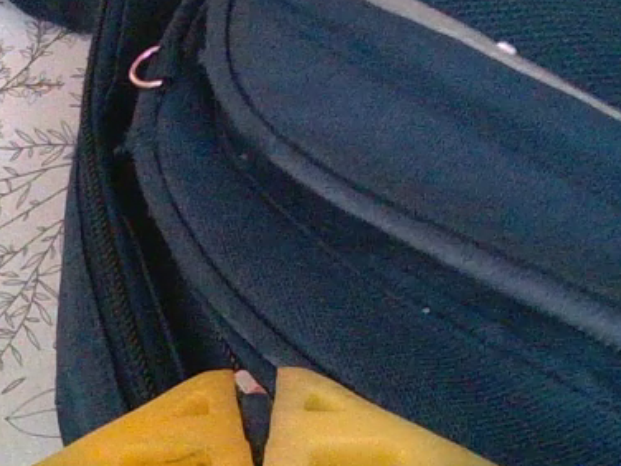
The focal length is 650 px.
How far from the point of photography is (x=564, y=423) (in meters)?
0.12

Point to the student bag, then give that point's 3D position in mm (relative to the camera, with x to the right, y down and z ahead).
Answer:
[507,25], at (44, -46, 144)

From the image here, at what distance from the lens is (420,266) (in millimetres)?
119

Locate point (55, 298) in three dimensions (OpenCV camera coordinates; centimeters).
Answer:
(-8.1, 2.1, 20.1)

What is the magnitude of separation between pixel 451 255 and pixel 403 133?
2.6 centimetres

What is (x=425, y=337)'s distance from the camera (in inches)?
4.67

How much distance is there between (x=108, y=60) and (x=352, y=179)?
74 mm

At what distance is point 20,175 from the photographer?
8.27 inches

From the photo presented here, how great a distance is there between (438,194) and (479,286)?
0.059 feet

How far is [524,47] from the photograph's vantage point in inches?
5.63

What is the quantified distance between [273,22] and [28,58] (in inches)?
5.20

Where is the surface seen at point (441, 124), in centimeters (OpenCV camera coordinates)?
(2.6, -2.2, 12.9)

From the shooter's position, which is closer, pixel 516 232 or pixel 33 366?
pixel 516 232

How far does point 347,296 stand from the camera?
0.390ft

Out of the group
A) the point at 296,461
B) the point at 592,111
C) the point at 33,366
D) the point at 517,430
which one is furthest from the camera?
the point at 33,366

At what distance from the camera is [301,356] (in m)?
0.12

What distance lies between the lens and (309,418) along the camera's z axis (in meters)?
0.08

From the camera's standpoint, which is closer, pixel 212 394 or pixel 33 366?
pixel 212 394
